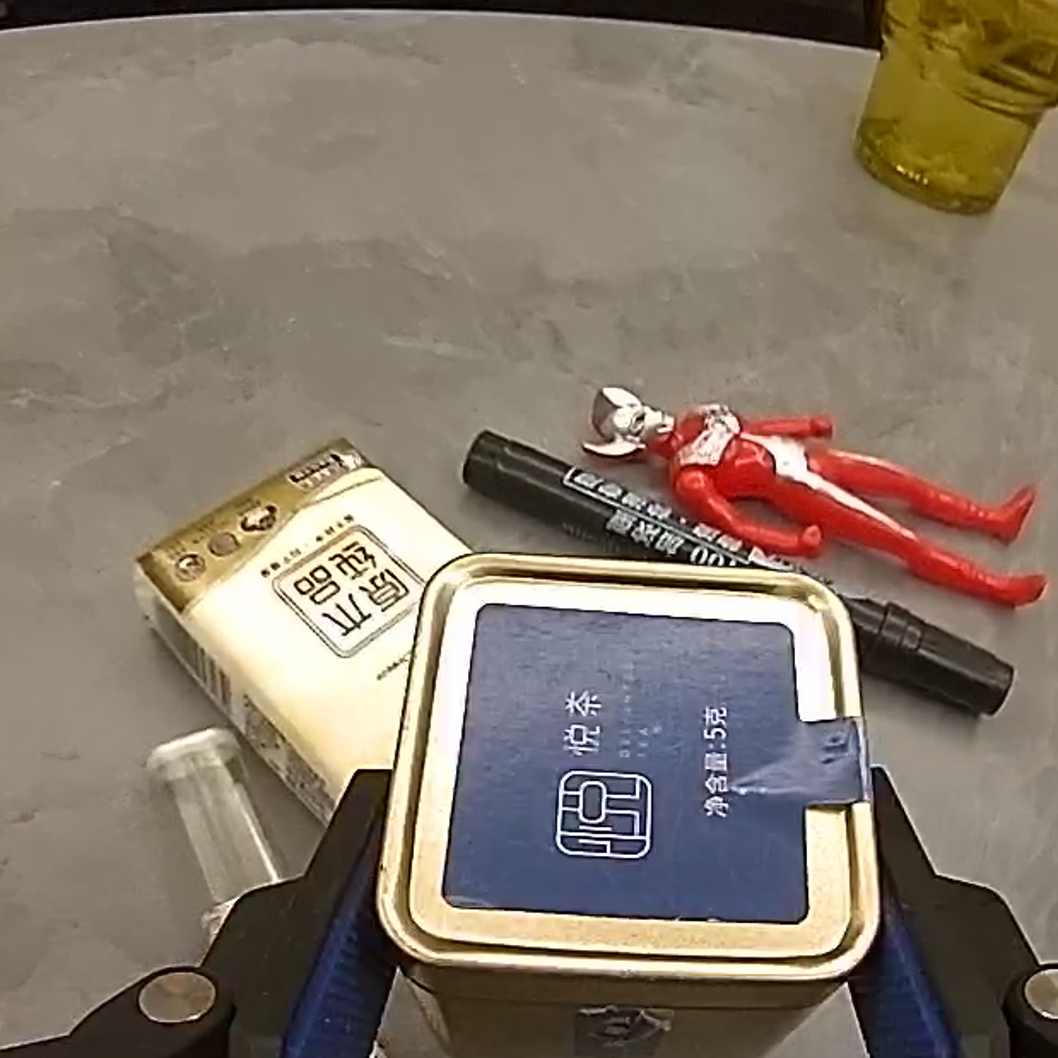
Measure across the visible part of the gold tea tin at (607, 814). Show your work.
Actual span ~ 4.7 cm
Endpoints: (388, 804), (872, 827)
Span in pixels = sqrt((872 - 388)**2 + (827 - 804)**2) = 485 px
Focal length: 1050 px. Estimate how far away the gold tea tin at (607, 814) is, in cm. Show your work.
Depth = focal length * actual span / span in pixels = 1050 * 4.7 / 485 = 10.2 cm
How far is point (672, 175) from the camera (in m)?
0.369
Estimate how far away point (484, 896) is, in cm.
9.2
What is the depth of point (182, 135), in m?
0.331
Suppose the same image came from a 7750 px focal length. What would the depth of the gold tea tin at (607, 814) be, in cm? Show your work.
Depth = focal length * actual span / span in pixels = 7750 * 4.7 / 485 = 75.1 cm
